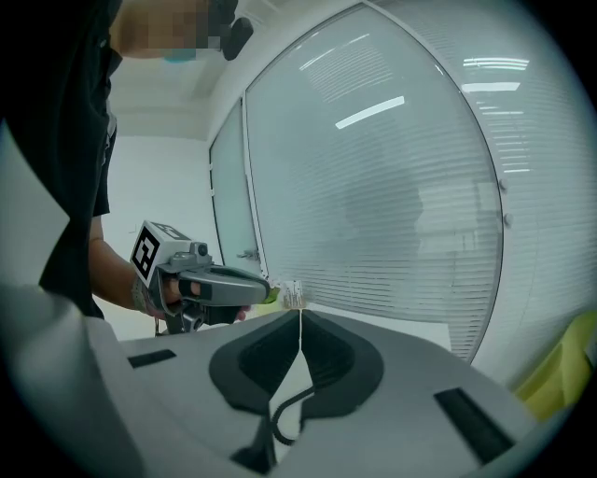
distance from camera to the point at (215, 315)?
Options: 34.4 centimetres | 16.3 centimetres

16.3 centimetres

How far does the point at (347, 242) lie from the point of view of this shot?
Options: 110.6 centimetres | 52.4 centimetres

52.4 centimetres

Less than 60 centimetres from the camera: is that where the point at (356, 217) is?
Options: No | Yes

Yes

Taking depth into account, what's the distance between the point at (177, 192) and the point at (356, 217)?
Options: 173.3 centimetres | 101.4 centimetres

173.3 centimetres

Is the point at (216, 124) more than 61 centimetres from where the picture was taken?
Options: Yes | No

Yes

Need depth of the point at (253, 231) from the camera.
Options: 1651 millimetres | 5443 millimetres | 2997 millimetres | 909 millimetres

909 millimetres

